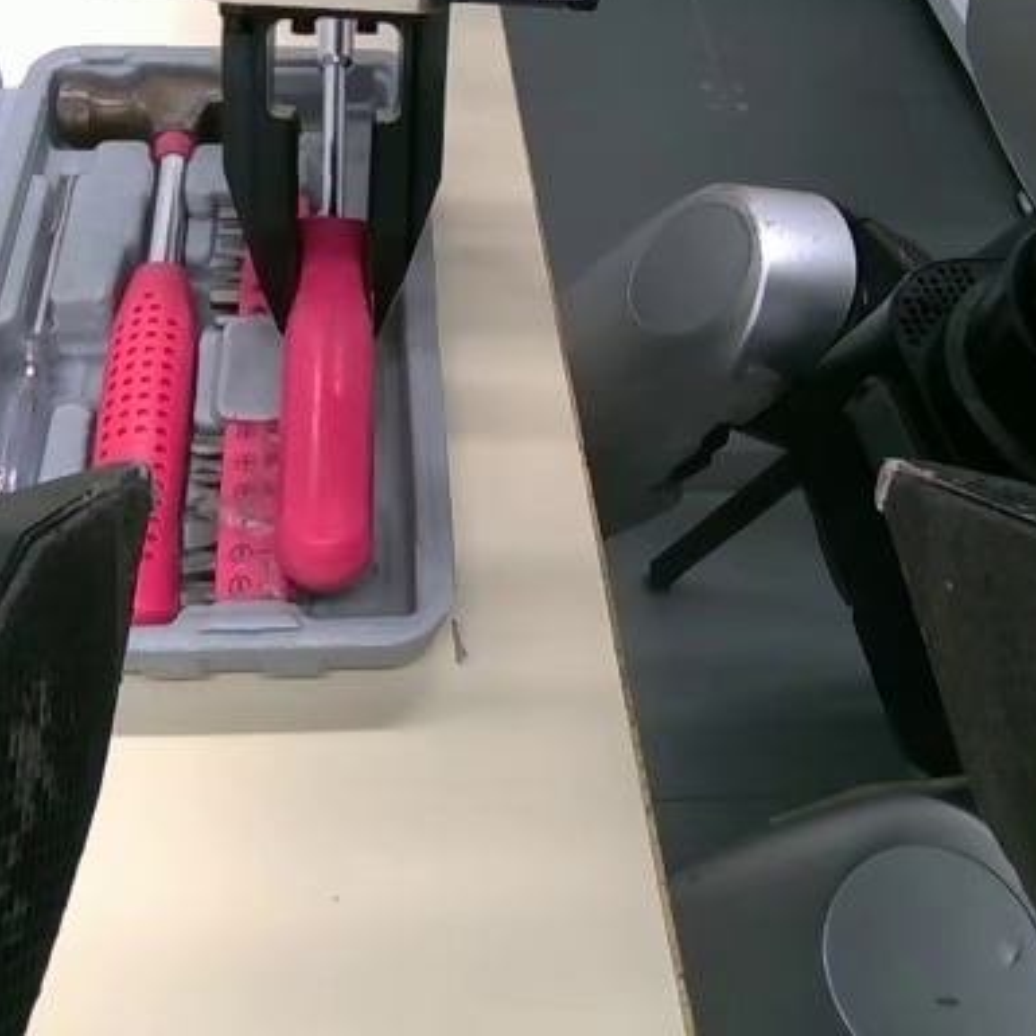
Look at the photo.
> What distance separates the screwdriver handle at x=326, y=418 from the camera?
227 mm.
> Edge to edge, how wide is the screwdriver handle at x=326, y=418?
20 mm.
